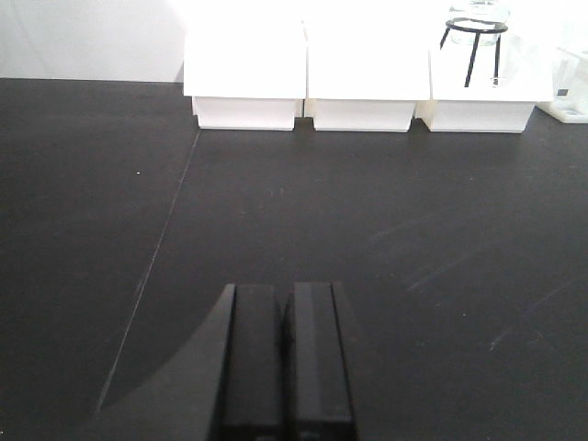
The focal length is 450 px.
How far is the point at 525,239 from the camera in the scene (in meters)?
0.416

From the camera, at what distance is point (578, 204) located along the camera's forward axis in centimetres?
47.2

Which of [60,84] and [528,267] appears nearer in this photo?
[528,267]

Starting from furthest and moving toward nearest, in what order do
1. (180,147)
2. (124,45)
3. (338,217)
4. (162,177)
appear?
(124,45), (180,147), (162,177), (338,217)

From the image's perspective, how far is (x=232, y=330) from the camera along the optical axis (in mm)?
94

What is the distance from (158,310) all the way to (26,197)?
221 mm

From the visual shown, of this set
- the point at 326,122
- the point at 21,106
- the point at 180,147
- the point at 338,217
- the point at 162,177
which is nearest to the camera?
the point at 338,217

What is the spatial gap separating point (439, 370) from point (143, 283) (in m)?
0.221

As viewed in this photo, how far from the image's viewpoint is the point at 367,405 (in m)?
0.072

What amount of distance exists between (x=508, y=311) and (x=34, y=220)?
16.05 inches

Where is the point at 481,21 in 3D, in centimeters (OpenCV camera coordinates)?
(26.8, -24.1, 61.2)

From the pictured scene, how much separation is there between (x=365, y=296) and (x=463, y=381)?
8.9 centimetres

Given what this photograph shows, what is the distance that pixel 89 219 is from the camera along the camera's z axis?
42.6cm

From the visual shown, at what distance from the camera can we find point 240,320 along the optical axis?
9.7cm

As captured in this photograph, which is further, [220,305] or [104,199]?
[104,199]

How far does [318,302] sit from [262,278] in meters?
0.263

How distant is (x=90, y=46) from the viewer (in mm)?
756

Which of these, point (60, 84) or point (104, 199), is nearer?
point (104, 199)

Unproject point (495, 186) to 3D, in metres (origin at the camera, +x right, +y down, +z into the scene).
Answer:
(0.235, -0.016, 0.502)

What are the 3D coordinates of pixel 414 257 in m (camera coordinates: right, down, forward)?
(0.113, 0.049, 0.389)

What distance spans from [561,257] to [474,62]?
13.44 inches

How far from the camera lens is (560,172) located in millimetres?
535

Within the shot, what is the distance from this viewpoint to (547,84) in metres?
0.597
